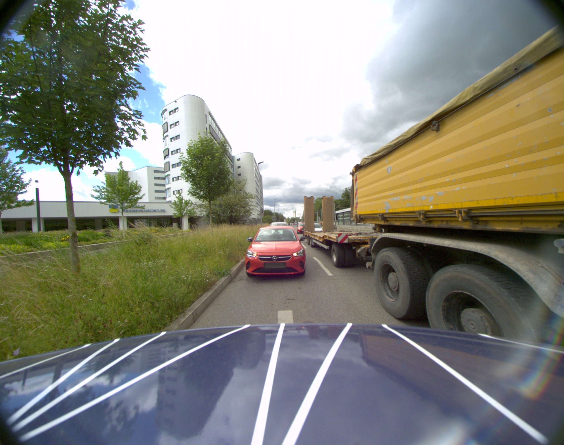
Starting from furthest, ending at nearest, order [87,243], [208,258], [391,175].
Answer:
[87,243] → [208,258] → [391,175]

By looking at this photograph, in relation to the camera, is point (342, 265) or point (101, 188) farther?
point (101, 188)

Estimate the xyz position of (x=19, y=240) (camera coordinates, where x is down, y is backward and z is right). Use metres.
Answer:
(0.90, -11.54, -15.36)

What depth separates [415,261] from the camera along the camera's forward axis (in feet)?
9.59

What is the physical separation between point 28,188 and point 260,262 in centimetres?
2045

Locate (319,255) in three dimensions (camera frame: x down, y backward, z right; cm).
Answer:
(150, -963, 177)

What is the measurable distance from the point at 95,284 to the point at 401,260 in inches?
218

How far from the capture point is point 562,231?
1.08 metres

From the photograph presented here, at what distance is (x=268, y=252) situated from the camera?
538cm

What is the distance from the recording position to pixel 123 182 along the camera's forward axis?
16997mm

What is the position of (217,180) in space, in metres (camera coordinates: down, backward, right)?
(-2.73, -12.29, -4.05)

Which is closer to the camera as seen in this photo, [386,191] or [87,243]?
[386,191]

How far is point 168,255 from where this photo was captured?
6.91m

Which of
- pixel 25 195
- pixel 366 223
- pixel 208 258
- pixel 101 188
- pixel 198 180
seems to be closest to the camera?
pixel 366 223

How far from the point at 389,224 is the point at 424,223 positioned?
705mm

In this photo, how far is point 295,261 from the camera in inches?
210

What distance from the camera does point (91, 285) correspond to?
346cm

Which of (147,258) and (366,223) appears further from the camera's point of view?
(147,258)

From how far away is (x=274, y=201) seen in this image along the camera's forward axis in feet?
188

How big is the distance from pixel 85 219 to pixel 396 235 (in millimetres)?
54460

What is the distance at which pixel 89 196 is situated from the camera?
15.6 m

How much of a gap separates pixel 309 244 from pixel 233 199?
452 inches

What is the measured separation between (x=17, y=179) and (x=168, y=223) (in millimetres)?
30898
